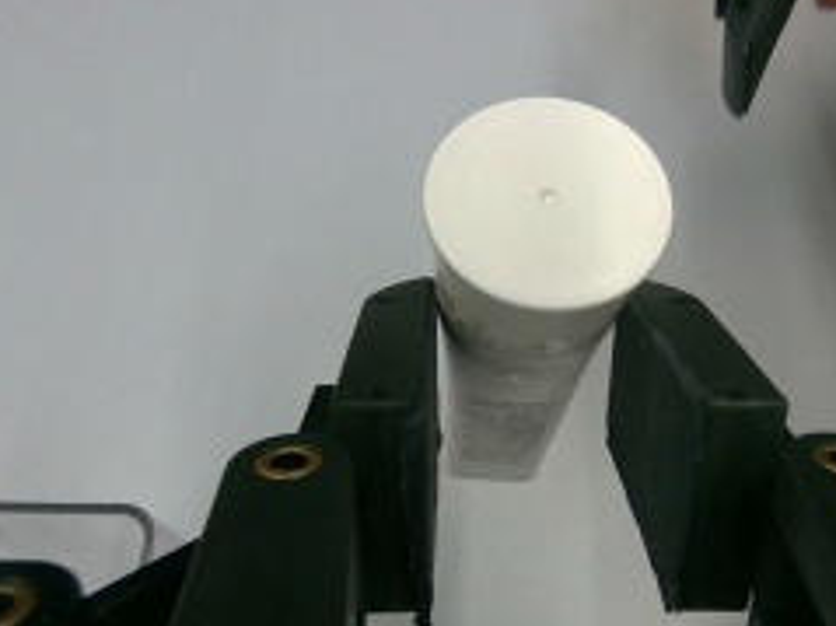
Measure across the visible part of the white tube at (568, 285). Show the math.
True span ≈ 2.5 cm
Endpoints: (439, 298), (645, 278)
Span in the image = sqrt((645 - 439)^2 + (298 - 278)^2) = 207 px
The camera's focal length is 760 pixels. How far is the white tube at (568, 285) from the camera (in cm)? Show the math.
Depth = focal length * true span / span in the image = 760 * 2.5 / 207 = 9.2 cm
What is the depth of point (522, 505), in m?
0.227
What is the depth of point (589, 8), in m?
0.316
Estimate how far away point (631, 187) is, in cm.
8.8
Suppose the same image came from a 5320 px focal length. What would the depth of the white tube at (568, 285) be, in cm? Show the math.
Depth = focal length * true span / span in the image = 5320 * 2.5 / 207 = 64.3 cm
